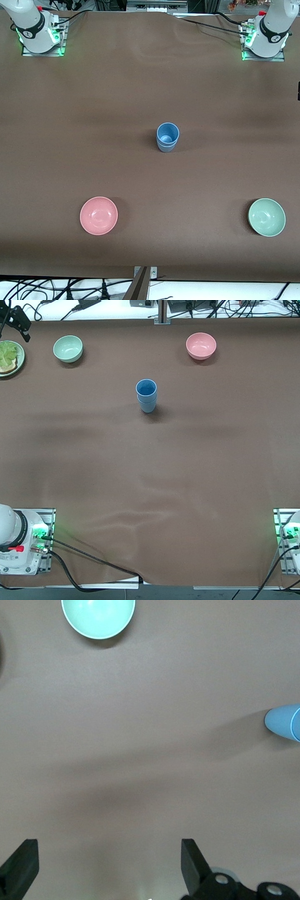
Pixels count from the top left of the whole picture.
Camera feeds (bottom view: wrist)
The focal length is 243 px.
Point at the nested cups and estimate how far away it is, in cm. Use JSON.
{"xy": [299, 721], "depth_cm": 43.9}
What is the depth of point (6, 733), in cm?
53.5
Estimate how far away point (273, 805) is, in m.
0.604
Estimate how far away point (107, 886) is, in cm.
63.0
